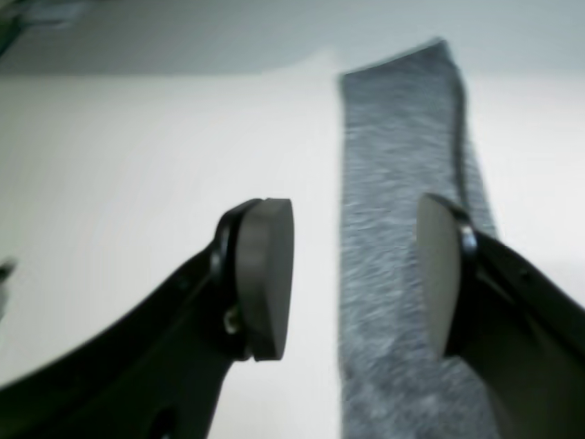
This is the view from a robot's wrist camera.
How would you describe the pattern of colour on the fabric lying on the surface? It has a mottled, heathered pattern of lighter and darker grey.
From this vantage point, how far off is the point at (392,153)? 0.304 m
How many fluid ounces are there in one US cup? Eight US fluid ounces
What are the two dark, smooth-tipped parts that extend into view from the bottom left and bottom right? Gripper fingers
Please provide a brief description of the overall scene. A mottled grey piece of folded fabric lies on a plain white surface. Two dark gripper fingers reach in from the bottom of the view, one of them in front of the fabric. The background is pale grey, and blurred dark shapes appear at the left edge.
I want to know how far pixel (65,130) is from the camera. 0.500 m
